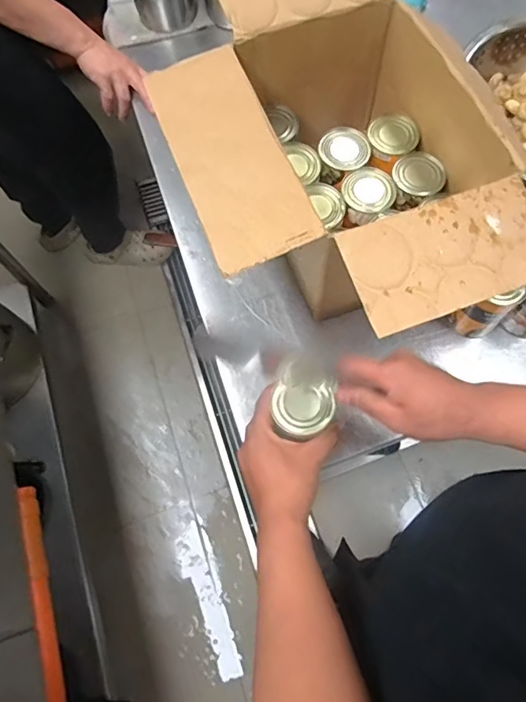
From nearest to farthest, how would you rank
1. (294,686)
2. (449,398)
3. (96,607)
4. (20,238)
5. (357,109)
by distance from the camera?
(294,686) → (449,398) → (357,109) → (96,607) → (20,238)

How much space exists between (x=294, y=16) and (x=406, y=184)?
252 millimetres

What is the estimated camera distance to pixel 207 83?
57.1 centimetres

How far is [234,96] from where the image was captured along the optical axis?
0.56 m

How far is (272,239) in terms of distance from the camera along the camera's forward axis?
50.5 cm

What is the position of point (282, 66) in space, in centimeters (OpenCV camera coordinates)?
(2.7, -39.3, 67.1)

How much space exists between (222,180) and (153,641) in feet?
3.91

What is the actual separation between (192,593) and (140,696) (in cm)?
23.0

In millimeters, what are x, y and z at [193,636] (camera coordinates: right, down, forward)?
(-169, 700, 1333)

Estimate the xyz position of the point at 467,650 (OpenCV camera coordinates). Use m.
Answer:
(0.126, 0.183, 0.320)

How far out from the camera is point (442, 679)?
324 mm

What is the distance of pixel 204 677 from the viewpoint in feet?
4.31

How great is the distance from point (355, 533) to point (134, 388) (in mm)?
752

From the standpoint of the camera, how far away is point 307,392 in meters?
0.57

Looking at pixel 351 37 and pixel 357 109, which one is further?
pixel 357 109

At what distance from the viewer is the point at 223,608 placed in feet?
4.40

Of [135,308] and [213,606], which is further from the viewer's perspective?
[135,308]

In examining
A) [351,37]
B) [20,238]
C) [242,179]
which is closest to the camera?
[242,179]

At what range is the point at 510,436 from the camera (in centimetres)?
45.7

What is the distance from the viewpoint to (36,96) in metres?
1.14

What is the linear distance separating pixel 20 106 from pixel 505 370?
1125 mm

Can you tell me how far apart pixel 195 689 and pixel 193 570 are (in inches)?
10.29

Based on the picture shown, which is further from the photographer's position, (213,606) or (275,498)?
(213,606)
